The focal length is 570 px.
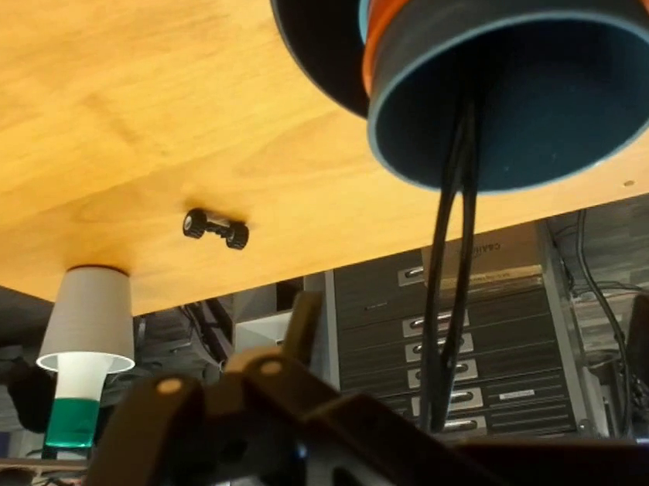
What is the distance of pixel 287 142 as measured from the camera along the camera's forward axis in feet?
1.205

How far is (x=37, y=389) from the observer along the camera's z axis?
2.823 m

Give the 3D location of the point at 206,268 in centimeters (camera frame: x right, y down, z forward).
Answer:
(-11.1, 2.4, 54.8)

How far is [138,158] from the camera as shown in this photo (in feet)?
1.234

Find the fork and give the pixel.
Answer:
(463, 266)

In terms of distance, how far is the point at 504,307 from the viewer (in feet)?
4.946

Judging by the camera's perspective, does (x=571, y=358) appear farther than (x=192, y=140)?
Yes

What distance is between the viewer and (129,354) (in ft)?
1.688

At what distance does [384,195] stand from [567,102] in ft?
0.876

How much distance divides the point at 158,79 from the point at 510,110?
201 millimetres

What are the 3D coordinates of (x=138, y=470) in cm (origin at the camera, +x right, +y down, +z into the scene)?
(-2.8, 3.5, 8.8)

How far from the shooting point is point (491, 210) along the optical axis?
18.22 inches

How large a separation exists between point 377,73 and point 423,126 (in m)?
0.045

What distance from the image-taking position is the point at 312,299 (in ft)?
0.495

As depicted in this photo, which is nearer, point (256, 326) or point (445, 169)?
point (445, 169)

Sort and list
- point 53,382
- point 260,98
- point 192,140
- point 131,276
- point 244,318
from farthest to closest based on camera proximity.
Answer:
point 53,382
point 244,318
point 131,276
point 192,140
point 260,98

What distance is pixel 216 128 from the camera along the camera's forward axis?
1.153 ft

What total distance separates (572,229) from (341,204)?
6.268ft
